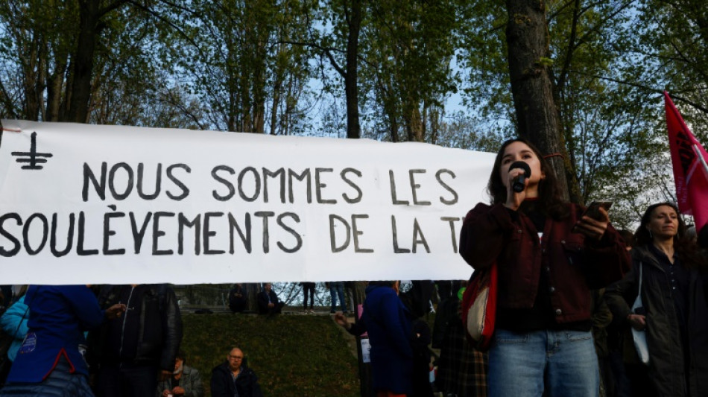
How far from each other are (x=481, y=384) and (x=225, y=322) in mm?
14117

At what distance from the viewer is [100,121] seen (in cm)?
2469

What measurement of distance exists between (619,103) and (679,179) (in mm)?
15496

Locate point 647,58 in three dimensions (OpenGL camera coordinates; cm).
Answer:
(832, 398, -1986)

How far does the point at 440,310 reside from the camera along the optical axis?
6.92 metres

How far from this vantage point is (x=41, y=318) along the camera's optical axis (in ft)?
16.9

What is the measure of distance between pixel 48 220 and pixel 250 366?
1213 centimetres

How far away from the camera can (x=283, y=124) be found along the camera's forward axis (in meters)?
27.3

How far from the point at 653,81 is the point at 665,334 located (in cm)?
1639

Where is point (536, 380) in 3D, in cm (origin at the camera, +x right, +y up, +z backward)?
(79, -79, -301)

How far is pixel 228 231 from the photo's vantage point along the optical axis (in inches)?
157

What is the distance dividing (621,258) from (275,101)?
24091 millimetres

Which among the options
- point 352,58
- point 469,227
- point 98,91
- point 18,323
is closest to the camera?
point 469,227

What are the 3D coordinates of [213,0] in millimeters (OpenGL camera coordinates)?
(-3237, 4568, -16125)

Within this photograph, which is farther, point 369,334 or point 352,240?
point 369,334

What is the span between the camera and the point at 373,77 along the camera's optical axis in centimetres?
2150

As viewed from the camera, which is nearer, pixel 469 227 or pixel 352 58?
pixel 469 227

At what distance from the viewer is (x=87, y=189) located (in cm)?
387

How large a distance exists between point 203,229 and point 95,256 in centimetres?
59

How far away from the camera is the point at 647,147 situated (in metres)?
26.0

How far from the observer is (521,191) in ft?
10.2

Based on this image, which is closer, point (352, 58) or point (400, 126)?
point (352, 58)

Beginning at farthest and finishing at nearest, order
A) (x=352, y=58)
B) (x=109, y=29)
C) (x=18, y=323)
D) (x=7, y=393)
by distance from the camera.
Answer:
(x=109, y=29) > (x=352, y=58) > (x=18, y=323) > (x=7, y=393)
